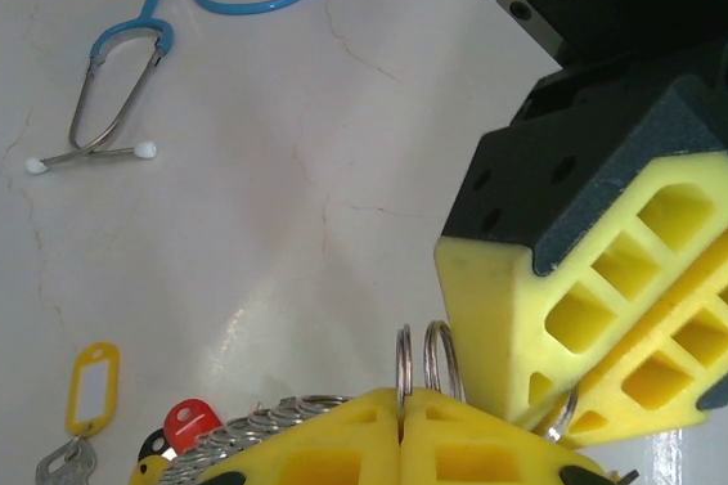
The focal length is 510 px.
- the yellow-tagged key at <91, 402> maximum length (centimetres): 4.7
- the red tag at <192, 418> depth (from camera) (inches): 9.0
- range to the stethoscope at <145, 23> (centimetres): 44.1
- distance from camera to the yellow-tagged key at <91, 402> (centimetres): 24.3
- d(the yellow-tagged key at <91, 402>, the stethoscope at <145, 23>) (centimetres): 33.8
